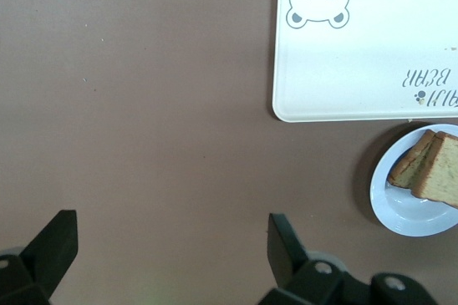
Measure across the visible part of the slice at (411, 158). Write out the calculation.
Real span ≈ 11.1 cm
Edge pixels: (398, 186), (426, 129)
Apparent span = √((426 − 398)² + (186 − 129)²) = 64 px
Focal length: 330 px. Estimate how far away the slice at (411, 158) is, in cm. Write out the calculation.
Distance from the camera = focal length × real span / apparent span = 330 × 11.1 / 64 = 57.2 cm
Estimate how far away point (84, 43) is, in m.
0.51
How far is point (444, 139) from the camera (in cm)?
51.1
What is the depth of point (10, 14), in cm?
48.9
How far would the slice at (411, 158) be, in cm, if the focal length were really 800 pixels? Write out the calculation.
Distance from the camera = focal length × real span / apparent span = 800 × 11.1 / 64 = 138.8 cm
